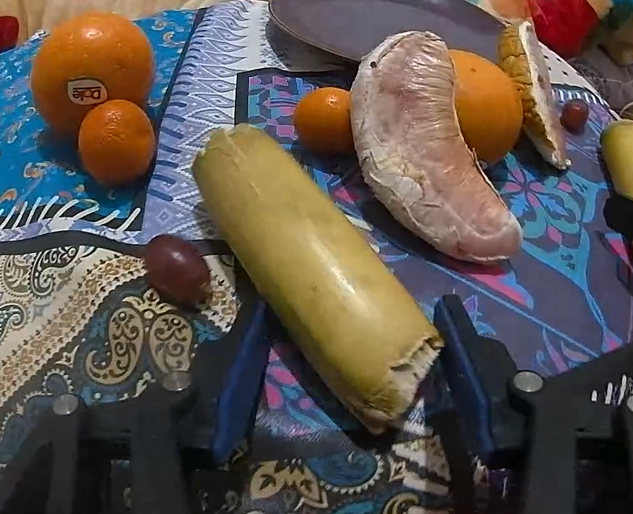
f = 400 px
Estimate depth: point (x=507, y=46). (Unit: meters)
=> About 0.184 m.
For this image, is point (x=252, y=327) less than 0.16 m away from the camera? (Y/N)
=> Y.
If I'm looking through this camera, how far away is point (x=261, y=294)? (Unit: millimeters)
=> About 120 mm.
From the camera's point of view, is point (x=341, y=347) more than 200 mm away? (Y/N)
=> N.
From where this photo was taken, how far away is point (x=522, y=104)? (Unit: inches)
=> About 6.9 in.
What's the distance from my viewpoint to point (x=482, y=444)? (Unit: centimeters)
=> About 6.8 cm.
